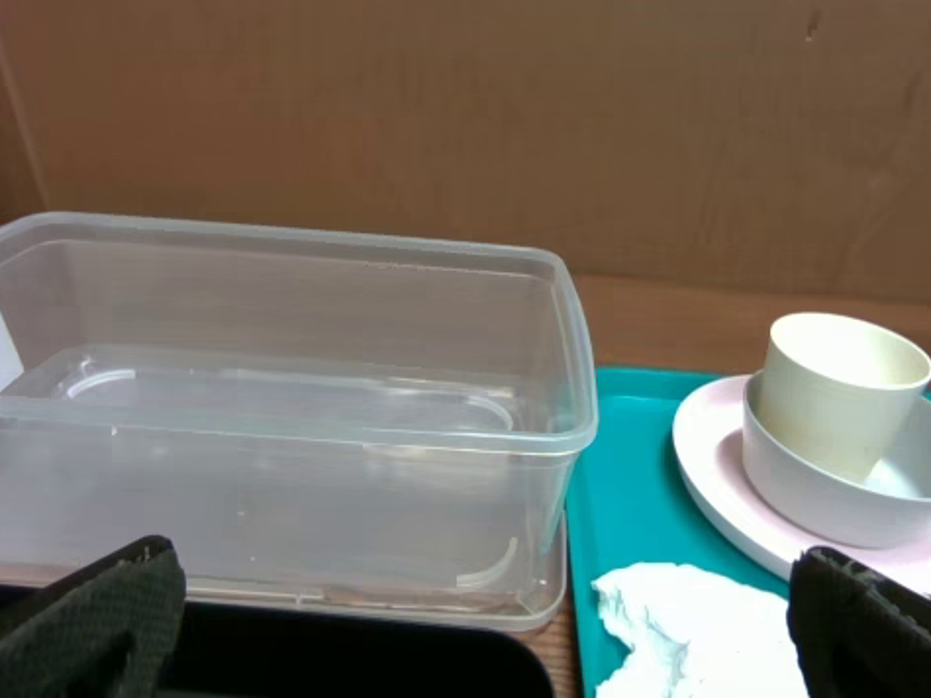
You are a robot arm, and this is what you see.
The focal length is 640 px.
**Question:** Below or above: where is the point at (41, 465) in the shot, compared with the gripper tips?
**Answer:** above

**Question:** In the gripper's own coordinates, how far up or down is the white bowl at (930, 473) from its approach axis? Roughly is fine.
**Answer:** 0.14 m down

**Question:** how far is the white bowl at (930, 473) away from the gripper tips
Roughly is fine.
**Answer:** 0.34 m

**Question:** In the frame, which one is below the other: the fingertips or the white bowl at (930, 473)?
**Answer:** the fingertips

